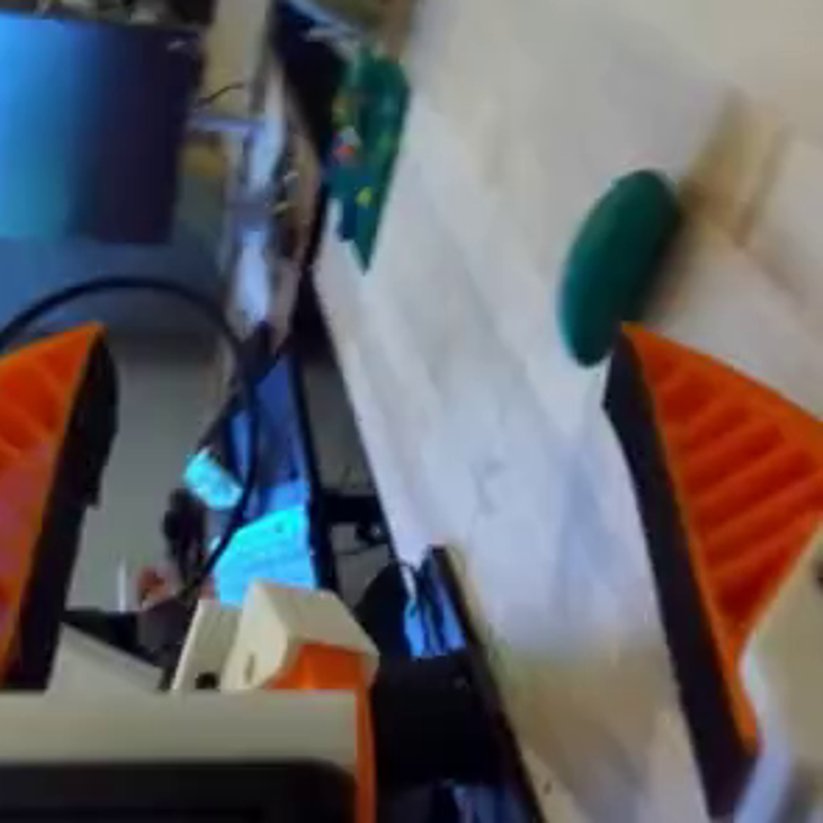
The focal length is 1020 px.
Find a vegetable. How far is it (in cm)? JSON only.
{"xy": [617, 263], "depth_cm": 40.9}
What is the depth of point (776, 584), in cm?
15.6
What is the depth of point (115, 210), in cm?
200.1
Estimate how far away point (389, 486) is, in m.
0.755
